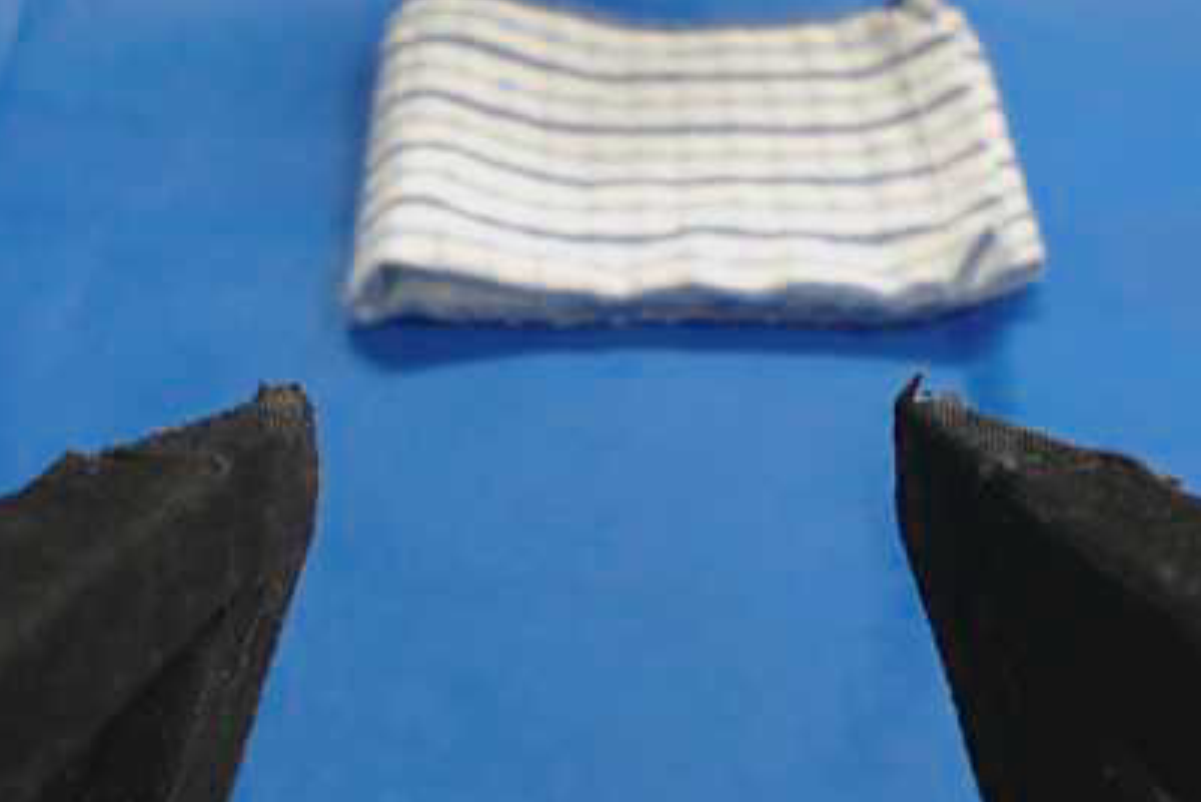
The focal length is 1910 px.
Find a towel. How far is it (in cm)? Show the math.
Location: (571, 166)
Edges: (367, 156), (1016, 156)
Size in pixels = 1016 − 367 = 649 px
Physical size ≈ 17.8 cm
Distance = focal length × physical size / size in pixels = 1910 × 17.8 / 649 = 52.4 cm
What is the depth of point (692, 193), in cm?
52.6
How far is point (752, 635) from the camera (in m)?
0.42
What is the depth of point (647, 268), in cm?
49.8
